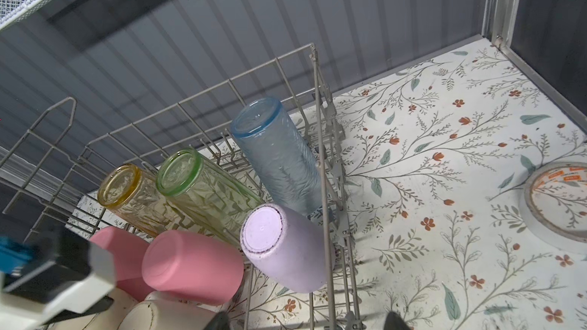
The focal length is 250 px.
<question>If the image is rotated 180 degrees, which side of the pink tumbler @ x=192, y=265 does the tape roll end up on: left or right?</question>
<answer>left</answer>
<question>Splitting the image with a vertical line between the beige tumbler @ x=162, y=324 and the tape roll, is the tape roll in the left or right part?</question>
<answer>right</answer>
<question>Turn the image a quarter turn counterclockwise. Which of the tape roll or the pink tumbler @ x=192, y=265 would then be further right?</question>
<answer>the pink tumbler</answer>
